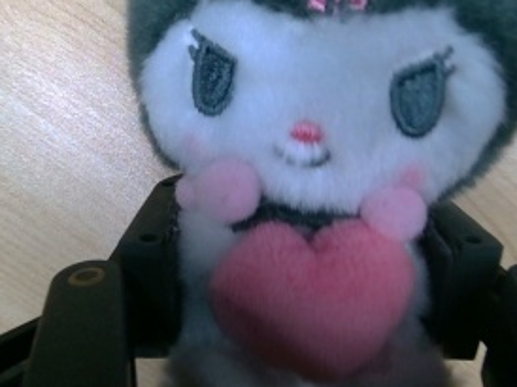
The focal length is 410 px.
Teleop here, how wide is the pink heart so I can set the jaws, in millimetres? Just the number.
Answer: 31
depth of the pink heart
Give it in millimetres. Just the number.
Answer: 68
what is distance of the small plush doll to the camera
Give it in millimetres. Just the number.
Answer: 65
